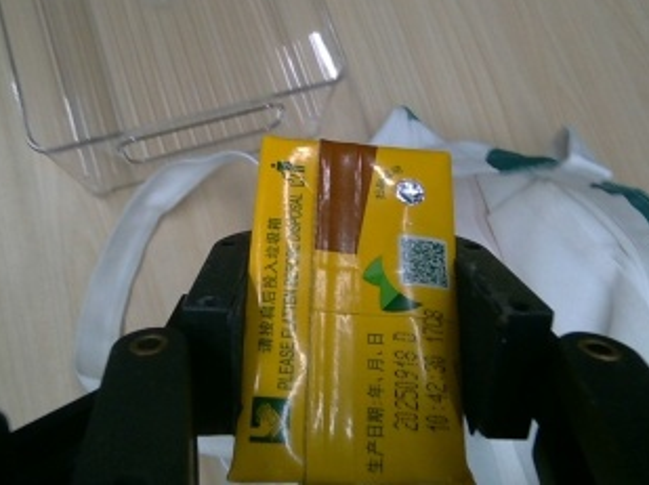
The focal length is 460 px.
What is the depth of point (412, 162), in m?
0.082
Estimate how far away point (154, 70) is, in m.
0.297
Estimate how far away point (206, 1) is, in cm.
31.2
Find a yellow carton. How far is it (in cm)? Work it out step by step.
Location: (351, 416)
Edge pixels: (248, 308), (453, 315)
Size in pixels = √((453 − 248)² + (315 − 308)²) = 205 px
Real size ≈ 3.5 cm
Depth = focal length × real size ÷ size in pixels = 460 × 3.5 ÷ 205 = 7.9 cm
